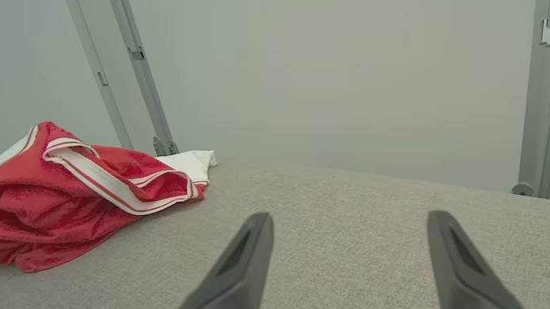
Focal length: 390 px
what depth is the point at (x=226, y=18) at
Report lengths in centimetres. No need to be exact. Approximately 93 centimetres.
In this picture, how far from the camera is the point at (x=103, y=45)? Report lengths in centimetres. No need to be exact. Approximately 111 centimetres.
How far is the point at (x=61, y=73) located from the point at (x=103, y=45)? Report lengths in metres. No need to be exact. Approximately 0.14 metres.
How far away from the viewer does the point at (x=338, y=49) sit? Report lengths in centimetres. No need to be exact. Approximately 77 centimetres.
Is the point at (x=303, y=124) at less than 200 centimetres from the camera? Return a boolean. True
